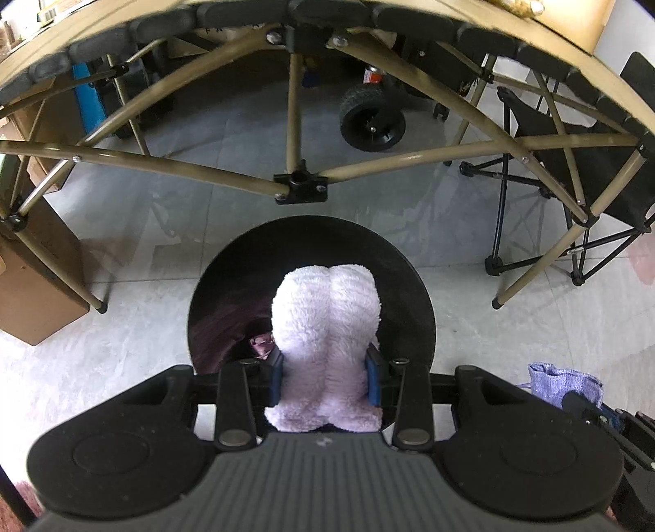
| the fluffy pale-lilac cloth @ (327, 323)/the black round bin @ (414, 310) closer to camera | fluffy pale-lilac cloth |
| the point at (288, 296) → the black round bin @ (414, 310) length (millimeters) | 185 |
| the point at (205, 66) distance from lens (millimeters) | 160 |
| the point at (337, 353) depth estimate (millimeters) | 122 |
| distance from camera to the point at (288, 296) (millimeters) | 141 |
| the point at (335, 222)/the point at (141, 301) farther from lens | point at (141, 301) |
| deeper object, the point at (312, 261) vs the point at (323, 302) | point at (312, 261) |
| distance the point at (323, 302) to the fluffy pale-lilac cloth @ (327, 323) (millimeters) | 11 |
